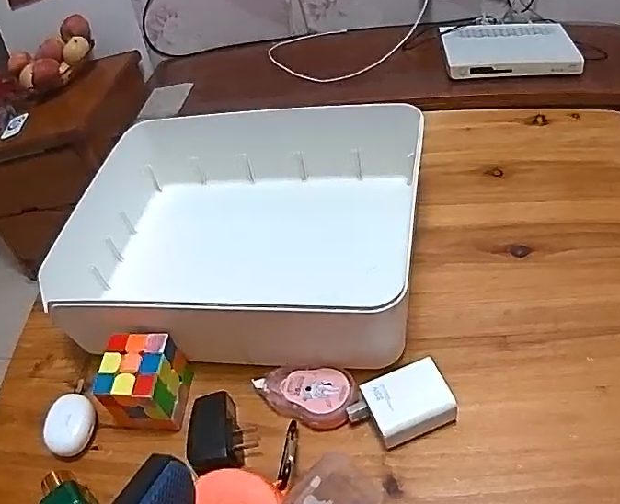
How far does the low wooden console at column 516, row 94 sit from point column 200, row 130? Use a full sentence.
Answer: From point column 200, row 130 to the low wooden console at column 516, row 94 it is 2.8 ft.
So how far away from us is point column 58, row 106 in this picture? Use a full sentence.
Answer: Point column 58, row 106 is at a depth of 4.3 ft.
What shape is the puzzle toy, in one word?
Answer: Cube
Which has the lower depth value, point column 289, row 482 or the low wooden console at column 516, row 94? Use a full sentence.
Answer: Of point column 289, row 482 and the low wooden console at column 516, row 94, the lower depth value goes to point column 289, row 482.
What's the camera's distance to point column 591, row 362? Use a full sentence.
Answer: From the look of it, point column 591, row 362 is 1.3 ft from the camera.
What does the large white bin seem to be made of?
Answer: White plastic
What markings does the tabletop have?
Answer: It has wood grain with dark knots.
